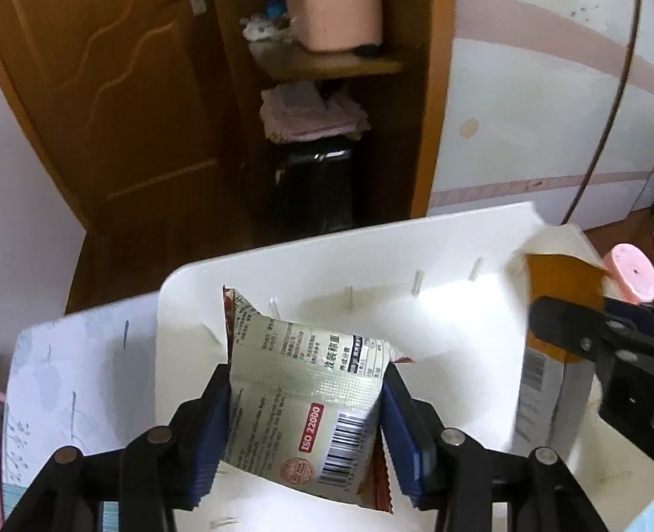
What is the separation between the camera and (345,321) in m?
0.267

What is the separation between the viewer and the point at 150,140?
3.576 ft

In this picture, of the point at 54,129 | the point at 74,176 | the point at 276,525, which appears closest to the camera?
the point at 276,525

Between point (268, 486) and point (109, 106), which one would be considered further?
point (109, 106)

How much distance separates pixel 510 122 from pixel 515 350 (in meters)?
0.695

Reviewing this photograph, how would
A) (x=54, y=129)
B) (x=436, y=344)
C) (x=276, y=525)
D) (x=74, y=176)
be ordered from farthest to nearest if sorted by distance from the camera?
(x=74, y=176) → (x=54, y=129) → (x=436, y=344) → (x=276, y=525)

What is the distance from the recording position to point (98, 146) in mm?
1018

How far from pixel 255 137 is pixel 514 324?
1.181m

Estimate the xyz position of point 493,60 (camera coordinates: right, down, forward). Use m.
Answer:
(0.368, -0.449, 0.547)

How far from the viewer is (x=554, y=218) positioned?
3.535 feet

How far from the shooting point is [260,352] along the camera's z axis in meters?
0.099

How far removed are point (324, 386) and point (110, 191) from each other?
58.17 inches

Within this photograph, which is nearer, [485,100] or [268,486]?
[268,486]

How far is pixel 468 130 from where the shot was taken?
0.688 m

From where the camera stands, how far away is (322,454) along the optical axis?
0.293ft

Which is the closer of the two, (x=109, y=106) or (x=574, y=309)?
(x=574, y=309)

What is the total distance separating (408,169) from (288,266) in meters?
0.632

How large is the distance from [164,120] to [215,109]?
19.8cm

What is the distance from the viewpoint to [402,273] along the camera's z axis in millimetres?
255

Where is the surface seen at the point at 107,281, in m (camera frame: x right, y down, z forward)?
(-0.905, 0.052, 1.149)

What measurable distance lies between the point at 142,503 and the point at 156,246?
139.5cm

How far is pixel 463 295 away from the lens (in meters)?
0.279

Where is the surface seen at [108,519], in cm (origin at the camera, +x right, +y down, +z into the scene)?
(-16.2, 19.0, 15.1)
